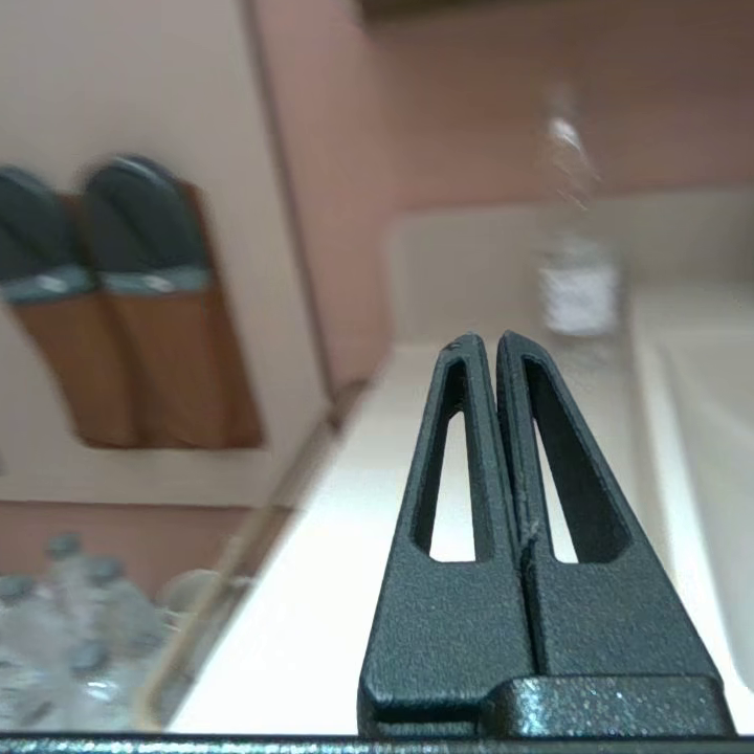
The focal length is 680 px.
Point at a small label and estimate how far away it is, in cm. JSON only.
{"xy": [580, 291], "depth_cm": 56.1}
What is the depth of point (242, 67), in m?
0.578
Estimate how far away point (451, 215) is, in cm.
61.1
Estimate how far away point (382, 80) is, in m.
0.574
